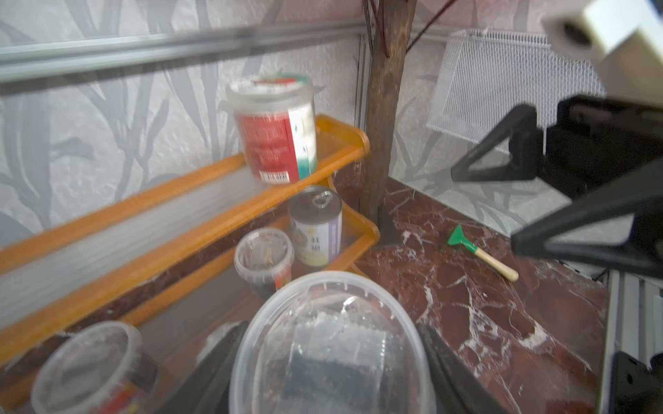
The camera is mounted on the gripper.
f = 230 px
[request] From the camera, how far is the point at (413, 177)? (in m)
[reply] Approximately 0.804 metres.
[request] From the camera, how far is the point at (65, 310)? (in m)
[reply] Approximately 0.152 metres.
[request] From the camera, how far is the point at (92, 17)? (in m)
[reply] Approximately 0.326 metres.
